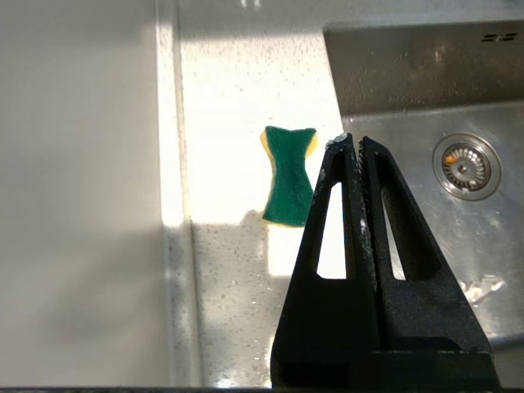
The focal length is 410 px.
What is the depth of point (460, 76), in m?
0.622
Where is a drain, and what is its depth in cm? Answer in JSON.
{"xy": [465, 159], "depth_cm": 66.9}
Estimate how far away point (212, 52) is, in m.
0.419
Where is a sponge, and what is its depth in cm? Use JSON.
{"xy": [290, 145], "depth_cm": 37.9}
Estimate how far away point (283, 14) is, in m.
0.447
